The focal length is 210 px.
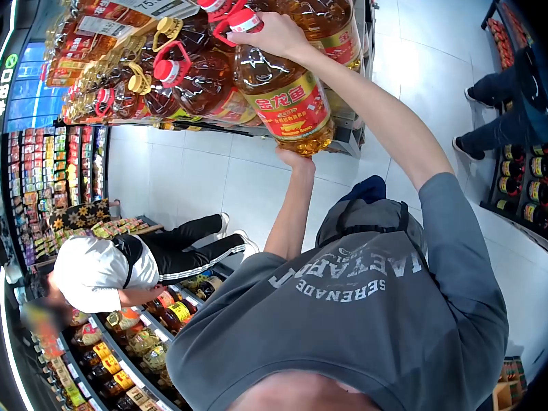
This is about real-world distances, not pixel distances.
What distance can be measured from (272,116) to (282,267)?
0.28 m

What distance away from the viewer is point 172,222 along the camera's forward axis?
236.5 cm

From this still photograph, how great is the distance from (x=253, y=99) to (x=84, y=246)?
1044 millimetres

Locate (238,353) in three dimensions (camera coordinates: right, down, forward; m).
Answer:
(-0.033, 0.144, 0.167)

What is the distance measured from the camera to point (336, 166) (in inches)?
56.09

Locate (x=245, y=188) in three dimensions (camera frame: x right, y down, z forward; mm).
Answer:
(-232, -137, 1689)

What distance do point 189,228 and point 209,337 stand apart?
1403 mm

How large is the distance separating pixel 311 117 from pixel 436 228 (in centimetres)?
29.8

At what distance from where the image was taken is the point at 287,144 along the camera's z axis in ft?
1.59

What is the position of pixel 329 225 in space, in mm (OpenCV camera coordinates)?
(148, 52, 547)

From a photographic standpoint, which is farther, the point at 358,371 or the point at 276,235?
the point at 276,235

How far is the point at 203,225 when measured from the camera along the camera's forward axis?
1.58 meters

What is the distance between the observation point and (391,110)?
204 millimetres

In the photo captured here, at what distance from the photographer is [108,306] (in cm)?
64.5

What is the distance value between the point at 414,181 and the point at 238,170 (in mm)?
1542

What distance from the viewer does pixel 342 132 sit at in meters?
0.52

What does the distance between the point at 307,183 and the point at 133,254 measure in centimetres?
97.9

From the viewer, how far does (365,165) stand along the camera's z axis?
4.153 feet

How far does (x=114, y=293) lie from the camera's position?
2.260 feet
